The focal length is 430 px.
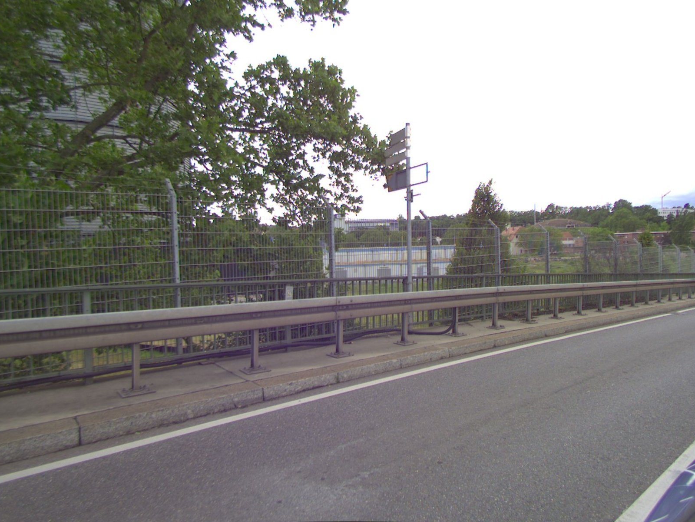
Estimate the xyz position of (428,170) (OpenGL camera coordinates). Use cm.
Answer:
(137, 147, -725)

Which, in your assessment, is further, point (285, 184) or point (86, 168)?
point (285, 184)

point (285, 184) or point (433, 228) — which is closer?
point (433, 228)

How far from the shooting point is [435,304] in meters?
7.20

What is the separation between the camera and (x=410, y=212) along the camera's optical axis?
302 inches

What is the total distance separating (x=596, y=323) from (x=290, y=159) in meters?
8.04

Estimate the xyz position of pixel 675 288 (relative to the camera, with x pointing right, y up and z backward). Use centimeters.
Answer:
(1394, -113, -1820)

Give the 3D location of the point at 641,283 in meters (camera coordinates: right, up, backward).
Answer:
(9.38, -0.69, -13.68)

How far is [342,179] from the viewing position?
11051mm

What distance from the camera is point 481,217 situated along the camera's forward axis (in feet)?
46.7

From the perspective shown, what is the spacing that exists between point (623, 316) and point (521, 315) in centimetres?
318

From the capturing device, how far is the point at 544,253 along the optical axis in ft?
38.4

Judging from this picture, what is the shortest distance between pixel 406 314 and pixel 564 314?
5.64 meters

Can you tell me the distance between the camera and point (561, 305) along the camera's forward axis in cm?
1204

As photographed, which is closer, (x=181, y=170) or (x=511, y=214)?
(x=181, y=170)

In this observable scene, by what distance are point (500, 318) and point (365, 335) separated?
20988mm

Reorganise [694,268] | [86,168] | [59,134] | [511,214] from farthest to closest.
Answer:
1. [694,268]
2. [511,214]
3. [86,168]
4. [59,134]

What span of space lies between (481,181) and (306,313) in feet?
33.9

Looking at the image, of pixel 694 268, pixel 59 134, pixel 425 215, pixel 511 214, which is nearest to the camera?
pixel 59 134

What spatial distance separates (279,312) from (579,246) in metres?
11.1

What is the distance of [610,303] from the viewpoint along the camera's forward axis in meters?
13.4

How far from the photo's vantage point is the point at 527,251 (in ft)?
36.3

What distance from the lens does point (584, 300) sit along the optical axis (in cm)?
1111
